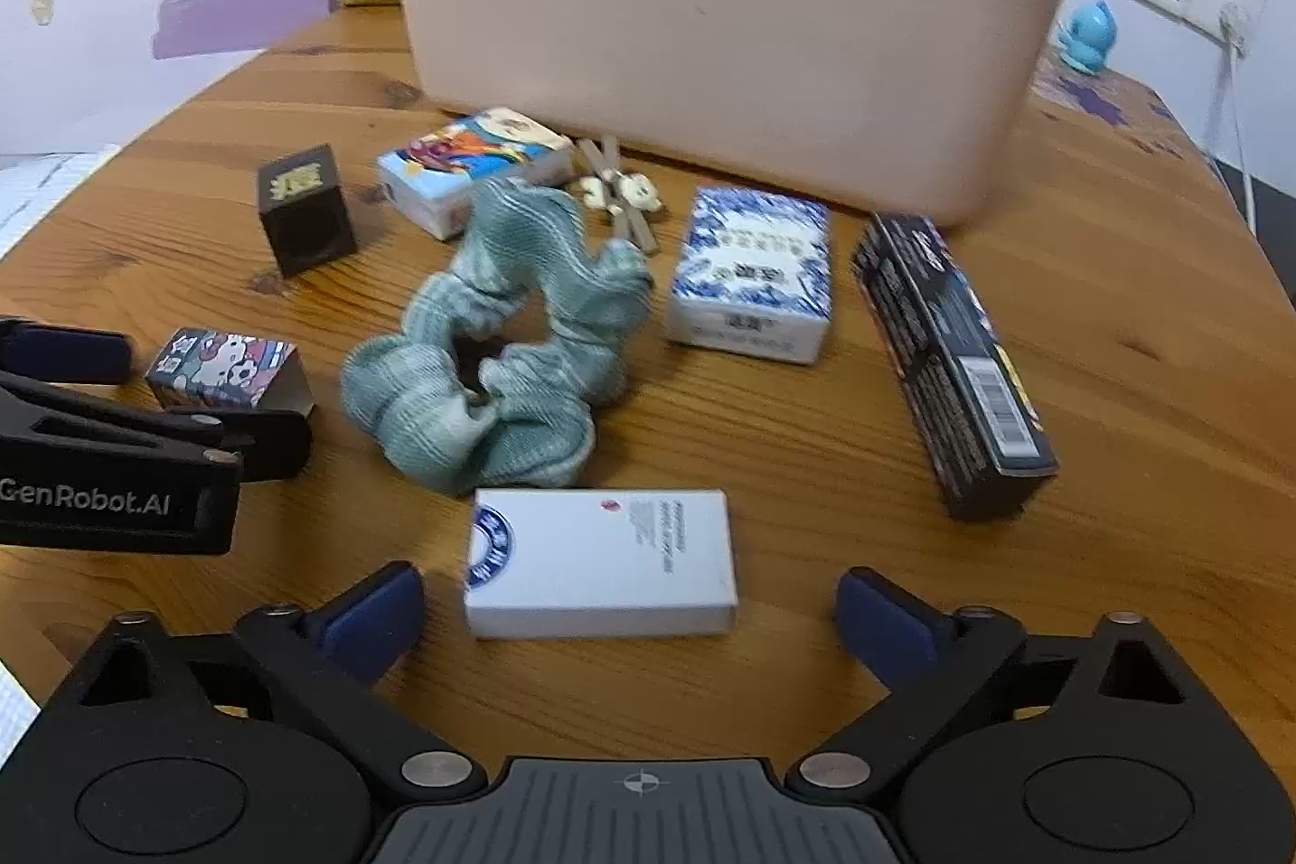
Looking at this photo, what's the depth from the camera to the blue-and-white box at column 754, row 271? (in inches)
The camera is 7.8 in from the blue-and-white box at column 754, row 271.
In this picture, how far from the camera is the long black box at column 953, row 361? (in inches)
The depth is 6.9 in.
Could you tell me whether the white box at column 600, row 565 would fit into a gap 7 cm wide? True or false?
True
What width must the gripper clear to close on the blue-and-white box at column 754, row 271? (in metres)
0.047 m, roughly.
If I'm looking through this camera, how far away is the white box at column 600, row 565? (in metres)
Roughly 0.145 m from the viewpoint.
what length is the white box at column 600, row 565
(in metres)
Approximately 0.059 m.
